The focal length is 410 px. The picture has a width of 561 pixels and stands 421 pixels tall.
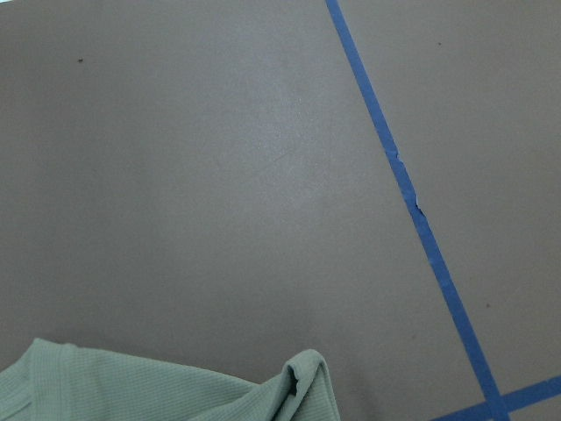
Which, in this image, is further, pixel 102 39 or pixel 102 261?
pixel 102 39

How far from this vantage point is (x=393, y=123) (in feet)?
1.033

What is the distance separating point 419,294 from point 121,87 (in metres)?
0.271

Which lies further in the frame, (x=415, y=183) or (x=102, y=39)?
(x=102, y=39)

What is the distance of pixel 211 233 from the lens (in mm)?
278

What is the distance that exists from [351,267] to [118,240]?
159mm

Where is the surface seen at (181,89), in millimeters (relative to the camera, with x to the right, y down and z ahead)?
(-79, -95, 320)

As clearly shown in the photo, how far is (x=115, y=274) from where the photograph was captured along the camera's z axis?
267 millimetres

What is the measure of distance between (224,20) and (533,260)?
0.997ft

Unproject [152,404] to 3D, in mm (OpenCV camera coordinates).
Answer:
(-77, 116, 240)

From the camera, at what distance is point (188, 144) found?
302 mm

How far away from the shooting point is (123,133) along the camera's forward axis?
0.304 m

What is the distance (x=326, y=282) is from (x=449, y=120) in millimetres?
163

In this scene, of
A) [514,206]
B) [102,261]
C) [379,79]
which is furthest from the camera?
[379,79]

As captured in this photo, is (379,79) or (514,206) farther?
(379,79)

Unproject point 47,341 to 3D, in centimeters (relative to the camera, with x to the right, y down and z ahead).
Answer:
(-14.5, 8.2, 25.1)

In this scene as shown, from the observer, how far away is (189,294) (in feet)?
0.864

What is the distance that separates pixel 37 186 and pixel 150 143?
0.276 ft

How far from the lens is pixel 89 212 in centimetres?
28.2

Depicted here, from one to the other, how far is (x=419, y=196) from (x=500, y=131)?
0.090m

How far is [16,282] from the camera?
0.264 metres

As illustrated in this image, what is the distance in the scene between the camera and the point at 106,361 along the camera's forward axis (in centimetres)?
24.8

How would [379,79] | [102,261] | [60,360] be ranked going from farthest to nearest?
[379,79], [102,261], [60,360]
